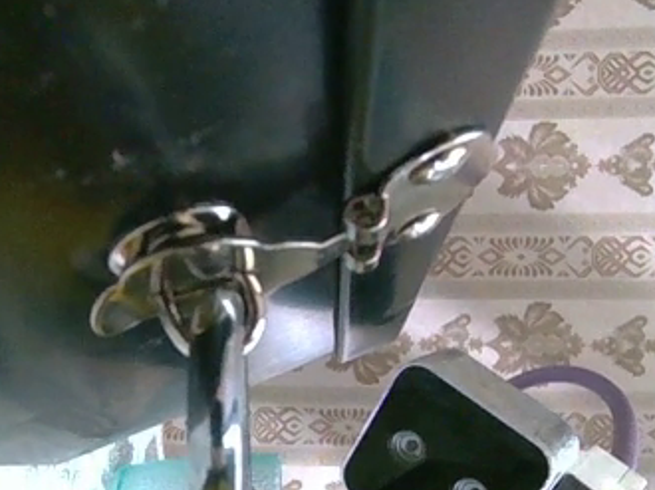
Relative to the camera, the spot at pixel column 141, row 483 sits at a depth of 0.444 m.
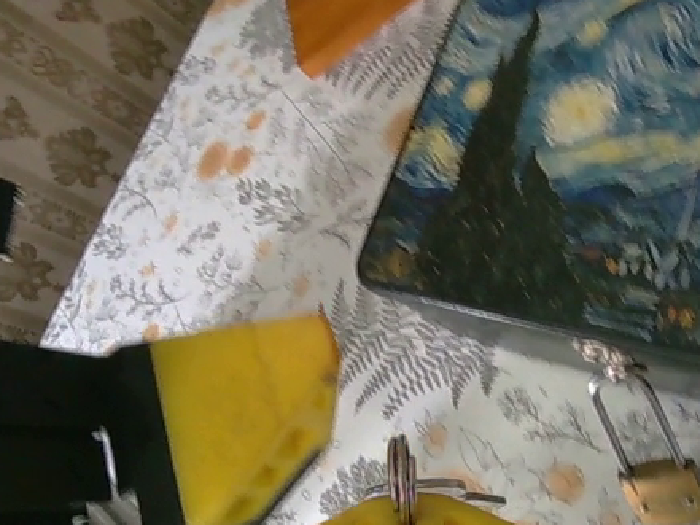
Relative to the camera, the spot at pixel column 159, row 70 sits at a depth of 0.755 m.
